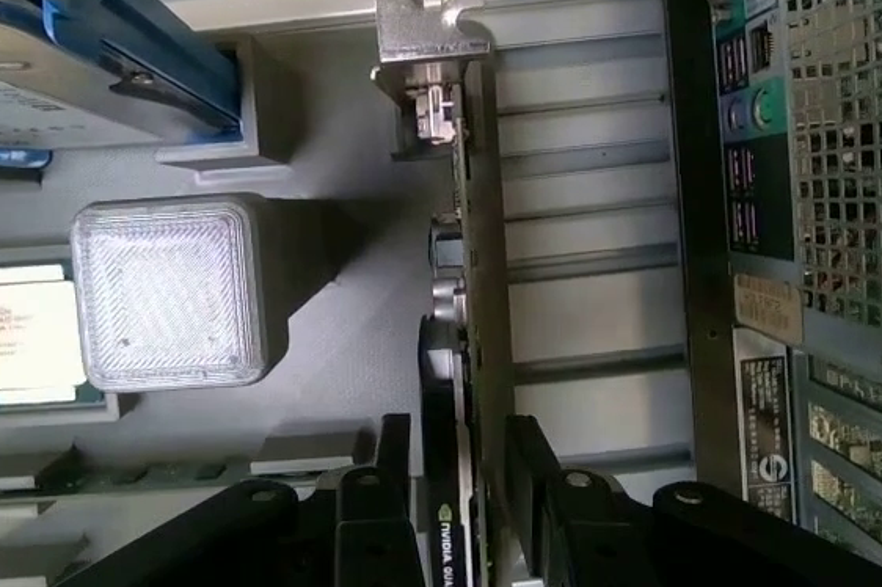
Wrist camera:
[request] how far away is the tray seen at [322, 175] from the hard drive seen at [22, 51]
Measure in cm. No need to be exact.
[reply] Around 12 cm.
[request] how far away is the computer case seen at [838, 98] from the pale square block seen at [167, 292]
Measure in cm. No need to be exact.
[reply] Around 16 cm.
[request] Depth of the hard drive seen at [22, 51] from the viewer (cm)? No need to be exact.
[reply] Somewhere near 11 cm.
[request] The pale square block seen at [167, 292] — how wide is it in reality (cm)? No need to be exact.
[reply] Around 3 cm across.
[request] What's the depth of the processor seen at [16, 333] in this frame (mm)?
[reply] Depth: 214 mm.
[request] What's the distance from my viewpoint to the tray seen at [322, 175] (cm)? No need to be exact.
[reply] About 22 cm.
